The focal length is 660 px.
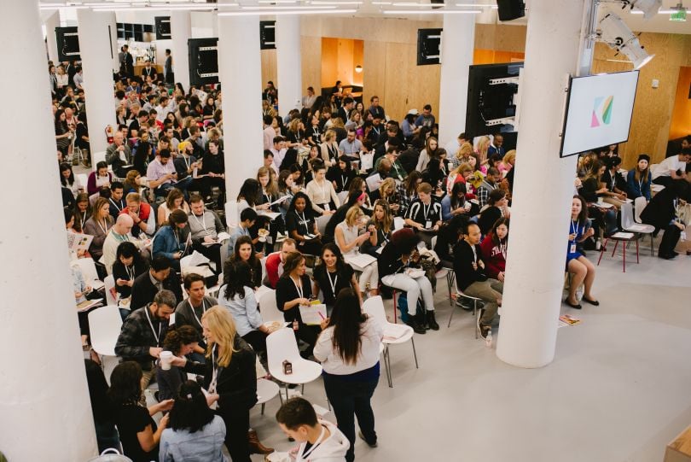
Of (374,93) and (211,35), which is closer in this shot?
(374,93)

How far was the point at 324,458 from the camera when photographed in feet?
13.1

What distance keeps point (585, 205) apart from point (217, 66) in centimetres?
701

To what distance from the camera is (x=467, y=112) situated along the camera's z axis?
24.9 feet

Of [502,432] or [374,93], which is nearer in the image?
[502,432]

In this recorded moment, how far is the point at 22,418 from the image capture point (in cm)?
396

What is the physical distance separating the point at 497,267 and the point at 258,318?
298cm

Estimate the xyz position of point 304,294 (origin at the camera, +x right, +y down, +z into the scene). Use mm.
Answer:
(-411, 641, 6734)

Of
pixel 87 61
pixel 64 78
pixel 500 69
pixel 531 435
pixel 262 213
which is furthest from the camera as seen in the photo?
pixel 64 78

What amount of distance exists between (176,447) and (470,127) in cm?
489

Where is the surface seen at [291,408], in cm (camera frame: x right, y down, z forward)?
(-32, 106, 397)

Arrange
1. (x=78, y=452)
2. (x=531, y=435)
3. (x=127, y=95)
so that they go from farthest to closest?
(x=127, y=95) → (x=531, y=435) → (x=78, y=452)

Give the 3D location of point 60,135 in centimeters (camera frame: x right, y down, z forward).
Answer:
(-620, -208, 1447)

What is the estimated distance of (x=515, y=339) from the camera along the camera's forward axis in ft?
22.6

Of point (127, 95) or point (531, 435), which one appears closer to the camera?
point (531, 435)

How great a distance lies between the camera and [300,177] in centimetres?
1113

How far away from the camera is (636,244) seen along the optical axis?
9.77 m

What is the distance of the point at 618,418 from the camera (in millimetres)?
6090

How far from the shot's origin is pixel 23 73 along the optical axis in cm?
356

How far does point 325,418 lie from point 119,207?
4592 millimetres

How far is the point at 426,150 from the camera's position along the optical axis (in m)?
11.9

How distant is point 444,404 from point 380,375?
757mm

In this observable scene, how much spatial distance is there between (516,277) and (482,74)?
89.1 inches
